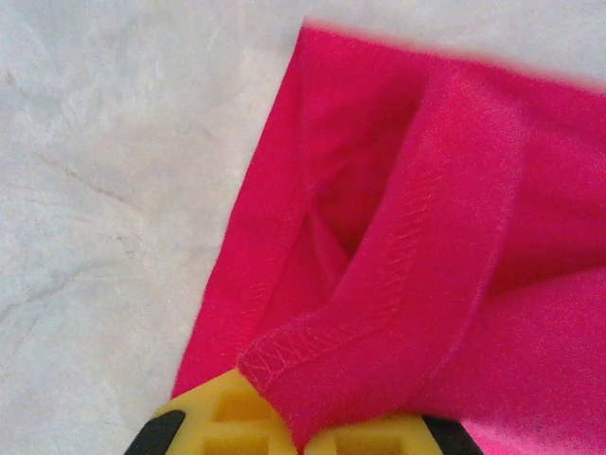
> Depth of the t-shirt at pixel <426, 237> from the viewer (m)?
0.074
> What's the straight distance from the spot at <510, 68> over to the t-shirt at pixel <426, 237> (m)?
0.072
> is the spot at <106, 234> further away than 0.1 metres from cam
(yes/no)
Yes.
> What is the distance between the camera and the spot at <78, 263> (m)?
0.142
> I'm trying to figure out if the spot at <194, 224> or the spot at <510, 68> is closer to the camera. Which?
spot at <510, 68>
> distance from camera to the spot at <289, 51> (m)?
0.119
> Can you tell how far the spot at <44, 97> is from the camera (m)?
0.133
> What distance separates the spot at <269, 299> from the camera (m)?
0.130
